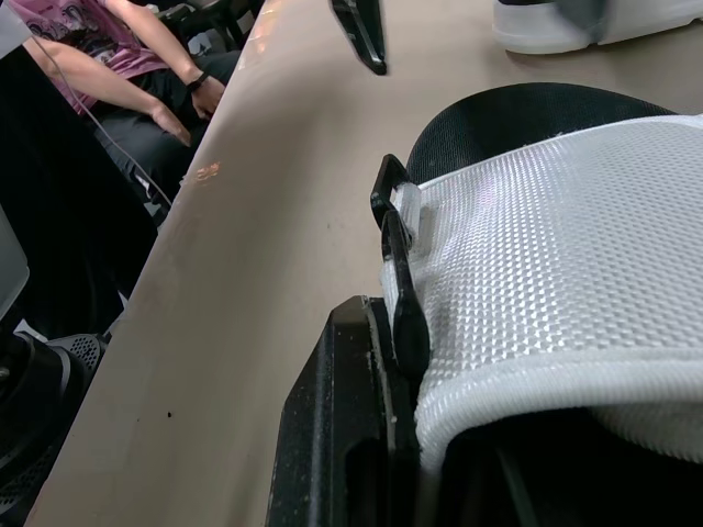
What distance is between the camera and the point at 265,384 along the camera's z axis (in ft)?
0.479

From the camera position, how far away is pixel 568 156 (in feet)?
0.313

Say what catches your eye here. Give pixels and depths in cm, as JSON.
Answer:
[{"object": "table", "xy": [253, 242], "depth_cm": 20.3}, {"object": "black buckle", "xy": [398, 275], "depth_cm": 6.6}]

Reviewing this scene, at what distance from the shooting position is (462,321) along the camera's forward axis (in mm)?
64

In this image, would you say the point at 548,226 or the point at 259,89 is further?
the point at 259,89

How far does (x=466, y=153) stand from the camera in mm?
126

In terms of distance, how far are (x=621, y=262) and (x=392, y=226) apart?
1.44 inches

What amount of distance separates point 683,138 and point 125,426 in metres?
0.181

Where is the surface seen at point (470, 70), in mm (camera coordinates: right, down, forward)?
(69, -114, 251)

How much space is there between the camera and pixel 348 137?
0.798 feet

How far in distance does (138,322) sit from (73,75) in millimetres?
1032

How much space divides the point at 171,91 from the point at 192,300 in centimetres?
106.5

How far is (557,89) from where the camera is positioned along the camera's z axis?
0.136m

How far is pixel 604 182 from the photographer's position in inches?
3.21

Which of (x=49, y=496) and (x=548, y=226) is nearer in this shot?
(x=548, y=226)

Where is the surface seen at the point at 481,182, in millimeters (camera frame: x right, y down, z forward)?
(30, -19, 101)

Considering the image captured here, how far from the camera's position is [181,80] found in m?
1.032
